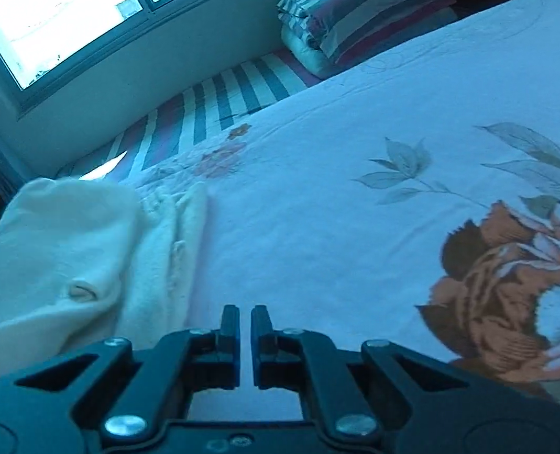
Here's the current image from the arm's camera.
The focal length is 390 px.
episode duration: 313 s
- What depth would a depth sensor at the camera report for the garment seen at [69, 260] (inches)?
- Roughly 9.2 in
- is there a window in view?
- Yes, there's one at the top left.
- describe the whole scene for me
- A black gripper is pointed across a pale surface covered in floral-print fabric, with a crumpled white cloth on the left. Behind it is a striped cushioned area with folded or stacked fabric, below a wall and a window. The whole image has a blue tint.
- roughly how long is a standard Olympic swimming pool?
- 50 metres
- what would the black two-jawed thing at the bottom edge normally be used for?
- It's a gripper, used for grasping and holding objects.
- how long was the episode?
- 313 s
